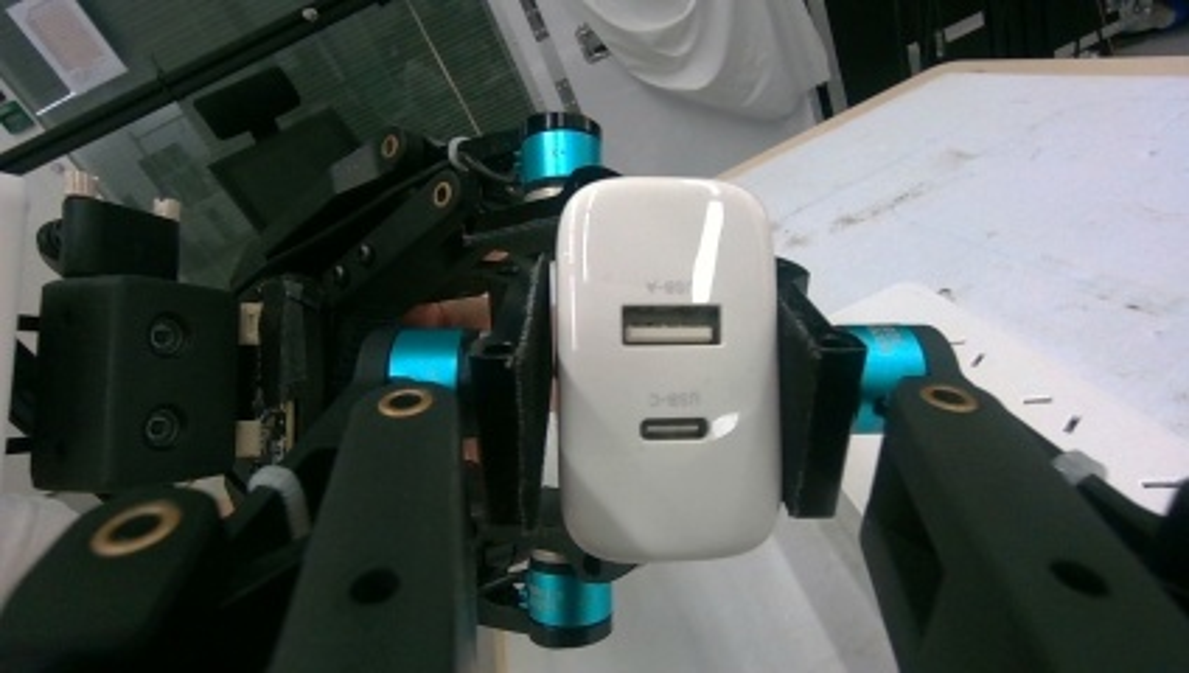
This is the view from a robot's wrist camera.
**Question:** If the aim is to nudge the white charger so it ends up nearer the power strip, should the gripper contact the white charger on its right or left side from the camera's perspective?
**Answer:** left

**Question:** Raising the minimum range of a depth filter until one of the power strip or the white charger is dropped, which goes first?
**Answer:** the white charger

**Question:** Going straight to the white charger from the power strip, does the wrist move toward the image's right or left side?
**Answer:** left

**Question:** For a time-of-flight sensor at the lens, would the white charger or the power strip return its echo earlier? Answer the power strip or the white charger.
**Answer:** the white charger

